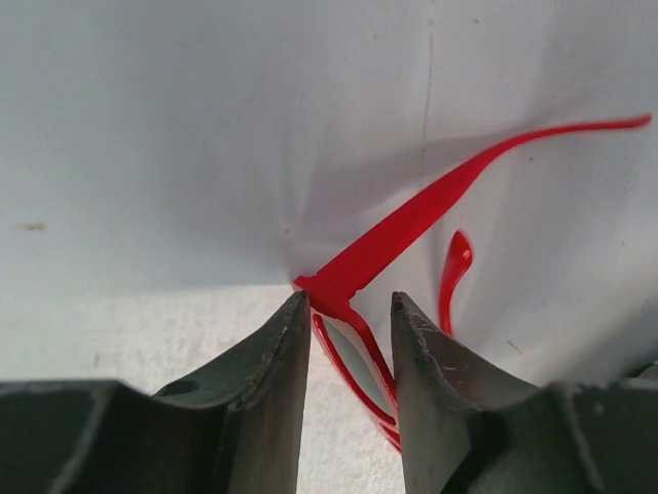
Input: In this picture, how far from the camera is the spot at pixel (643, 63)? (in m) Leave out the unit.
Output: 0.181
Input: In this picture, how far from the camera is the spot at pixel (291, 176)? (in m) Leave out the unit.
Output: 0.143
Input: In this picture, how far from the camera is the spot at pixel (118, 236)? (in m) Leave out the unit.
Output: 0.131
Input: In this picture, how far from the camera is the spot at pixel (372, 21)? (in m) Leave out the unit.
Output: 0.134
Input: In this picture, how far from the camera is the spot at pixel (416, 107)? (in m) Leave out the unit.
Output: 0.150
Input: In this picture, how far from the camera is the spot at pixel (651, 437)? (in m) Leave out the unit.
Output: 0.030
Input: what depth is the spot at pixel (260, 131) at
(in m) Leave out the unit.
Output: 0.135
